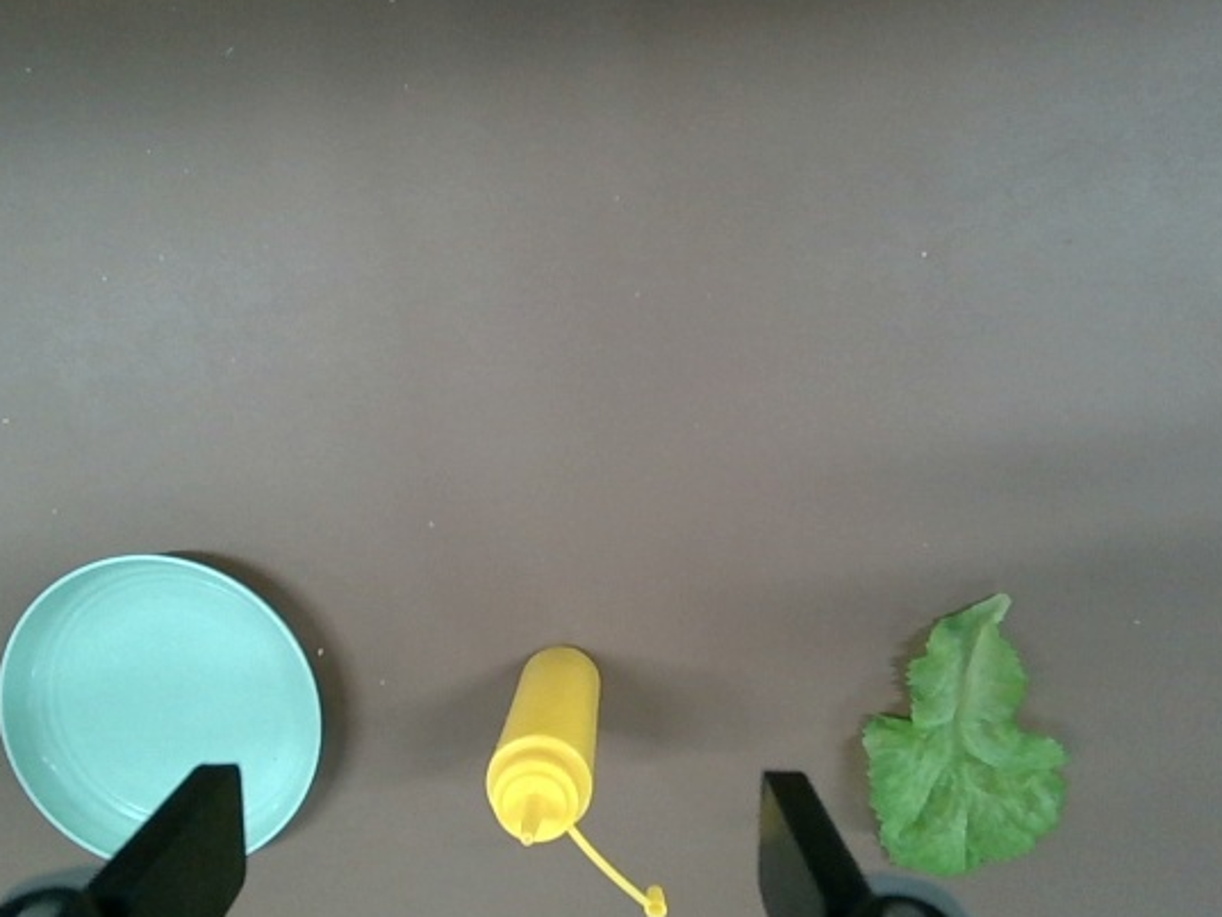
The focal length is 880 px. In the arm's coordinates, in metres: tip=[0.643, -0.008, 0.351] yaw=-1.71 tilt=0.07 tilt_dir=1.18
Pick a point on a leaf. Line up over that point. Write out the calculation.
Leaf: at (968, 786)
Where the gripper would land: (588, 514)
Gap right in the image: about 0.221 m
Gap up in the image: about -0.160 m
Image right, in the arm's axes = (cos(yaw), sin(yaw)) = (cos(-1.71), sin(-1.71)) = (-0.139, -0.990)
Image up, in the arm's axes = (-sin(yaw), cos(yaw)) = (0.990, -0.139)
Move = gap right * image right + gap up * image up = 0.221 * (-0.139, -0.990) + (-0.160) * (0.990, -0.139) = (-0.189, -0.197) m
Target = tip + move = (0.643, -0.008) + (-0.189, -0.197) = (0.454, -0.205) m
Length of the move = sqrt((-0.189)^2 + (-0.197)^2) = 0.273 m
Already lined up (within 0.02 m)? 0.273 >= 0.02, so no
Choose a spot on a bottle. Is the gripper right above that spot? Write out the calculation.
Bottle: at (540, 774)
Where the gripper would land: (588, 514)
Gap right in the image: about -0.015 m
Gap up in the image: about -0.092 m
Image right, in the arm's axes = (cos(yaw), sin(yaw)) = (cos(-1.71), sin(-1.71)) = (-0.139, -0.990)
Image up, in the arm's axes = (-sin(yaw), cos(yaw)) = (0.990, -0.139)
Move = gap right * image right + gap up * image up = -0.015 * (-0.139, -0.990) + (-0.092) * (0.990, -0.139) = (-0.089, 0.028) m
Target = tip + move = (0.643, -0.008) + (-0.089, 0.028) = (0.554, 0.020) m
Length of the move = sqrt((-0.089)^2 + 0.028^2) = 0.093 m
Lined up (within 0.02 m)? 0.093 >= 0.02, so no
